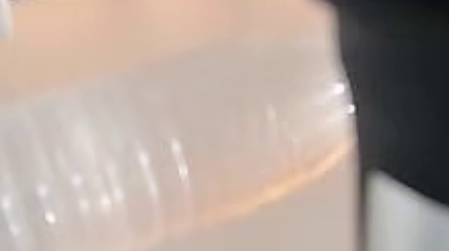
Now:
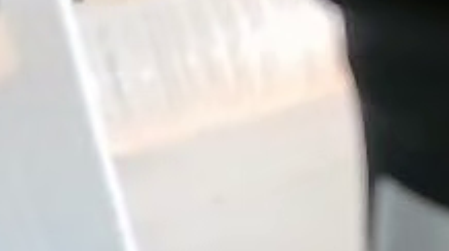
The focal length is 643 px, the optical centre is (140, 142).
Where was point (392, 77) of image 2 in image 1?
on the gripper
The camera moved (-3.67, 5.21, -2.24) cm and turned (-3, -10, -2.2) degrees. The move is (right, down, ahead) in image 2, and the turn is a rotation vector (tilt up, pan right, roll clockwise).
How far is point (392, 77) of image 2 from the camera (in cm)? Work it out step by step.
Match in image 1: it moves with the camera, so can't triangulate
Depth: about 6.0 cm
